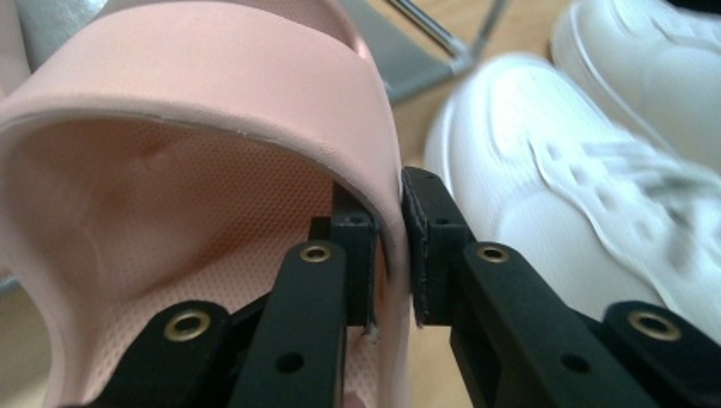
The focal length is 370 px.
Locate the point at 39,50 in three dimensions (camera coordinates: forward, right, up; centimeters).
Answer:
(22.2, -19.4, 9.3)

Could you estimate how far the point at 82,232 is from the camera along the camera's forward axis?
105mm

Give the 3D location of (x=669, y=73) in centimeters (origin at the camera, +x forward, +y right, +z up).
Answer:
(23.5, 19.8, 8.4)

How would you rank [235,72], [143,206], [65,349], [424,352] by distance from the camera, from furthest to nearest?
1. [424,352]
2. [143,206]
3. [65,349]
4. [235,72]

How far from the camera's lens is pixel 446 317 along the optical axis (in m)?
0.083

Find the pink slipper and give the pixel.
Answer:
(211, 128)

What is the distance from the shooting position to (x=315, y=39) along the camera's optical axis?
9.7 cm

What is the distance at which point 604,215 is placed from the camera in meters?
0.131

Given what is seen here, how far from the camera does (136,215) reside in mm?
117

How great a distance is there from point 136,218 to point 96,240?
0.013m

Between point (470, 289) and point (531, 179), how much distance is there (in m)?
0.105

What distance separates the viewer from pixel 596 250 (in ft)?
0.419

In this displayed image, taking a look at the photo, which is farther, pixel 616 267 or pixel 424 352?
pixel 424 352

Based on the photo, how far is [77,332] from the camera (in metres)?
0.101

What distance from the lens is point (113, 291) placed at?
4.48 inches

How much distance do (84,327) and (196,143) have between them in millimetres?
62

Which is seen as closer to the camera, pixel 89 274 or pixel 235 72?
pixel 235 72

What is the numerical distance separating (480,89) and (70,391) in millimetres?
206
